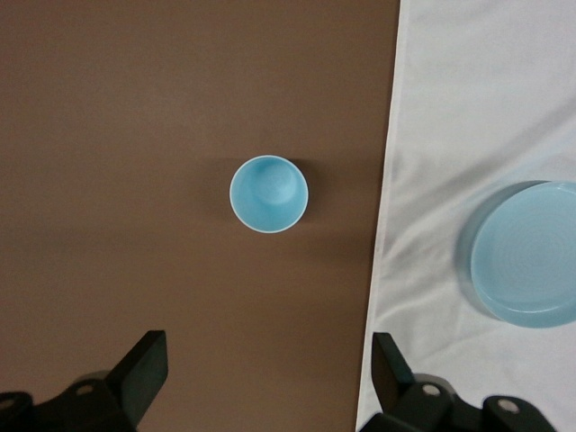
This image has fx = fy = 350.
Looking through the camera, pixel (326, 151) is about 407 millimetres away.
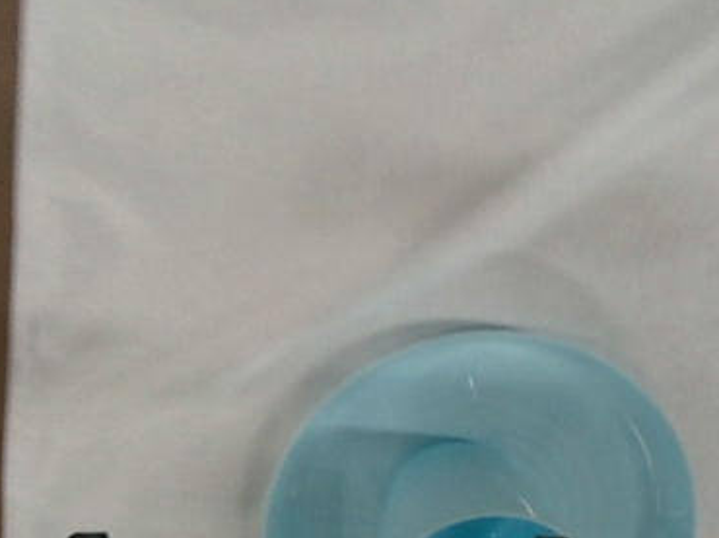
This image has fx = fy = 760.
Looking through the camera, pixel (269, 45) is about 287 millimetres away.
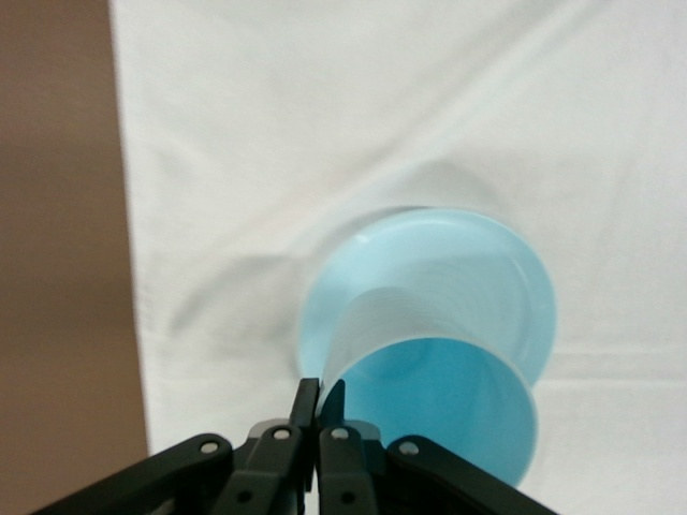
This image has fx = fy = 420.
Looking through the camera, pixel (523, 195) is about 285 millimetres away.
